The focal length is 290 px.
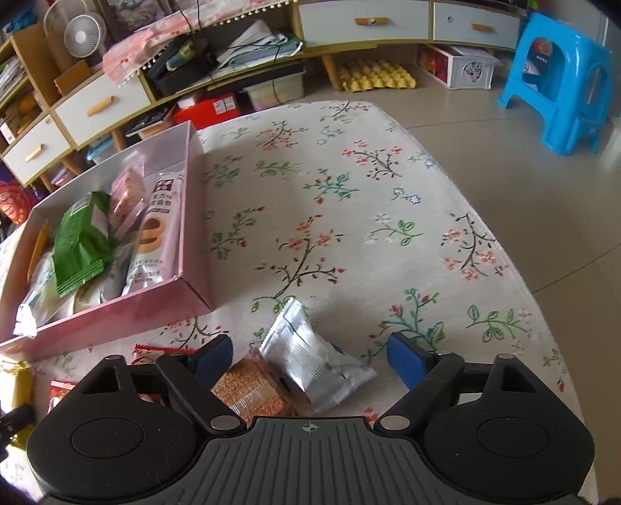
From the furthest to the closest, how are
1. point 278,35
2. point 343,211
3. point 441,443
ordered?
1. point 278,35
2. point 343,211
3. point 441,443

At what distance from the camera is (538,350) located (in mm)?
129

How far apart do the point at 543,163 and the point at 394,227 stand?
2.835ft

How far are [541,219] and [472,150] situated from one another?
0.284 metres

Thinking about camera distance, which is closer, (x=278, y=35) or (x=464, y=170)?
(x=464, y=170)

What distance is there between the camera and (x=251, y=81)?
804 mm

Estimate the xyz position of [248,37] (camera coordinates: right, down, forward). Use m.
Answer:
(-0.202, -0.747, 0.700)

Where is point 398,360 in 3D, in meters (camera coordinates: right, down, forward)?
(0.037, 0.039, 0.115)

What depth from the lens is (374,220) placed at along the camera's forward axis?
201mm

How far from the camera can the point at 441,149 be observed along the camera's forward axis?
709mm

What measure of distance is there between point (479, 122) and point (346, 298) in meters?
0.959

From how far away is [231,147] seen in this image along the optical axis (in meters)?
0.280

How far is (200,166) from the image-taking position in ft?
0.825

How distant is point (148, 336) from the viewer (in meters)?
0.177

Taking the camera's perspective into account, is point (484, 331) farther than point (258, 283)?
No

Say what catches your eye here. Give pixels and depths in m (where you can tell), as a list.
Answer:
- brown cracker pack (250, 390): 0.117 m
- silver packet (311, 356): 0.120 m
- blue stool (559, 81)

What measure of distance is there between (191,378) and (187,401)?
0.012m

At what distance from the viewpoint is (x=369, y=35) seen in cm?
72.8
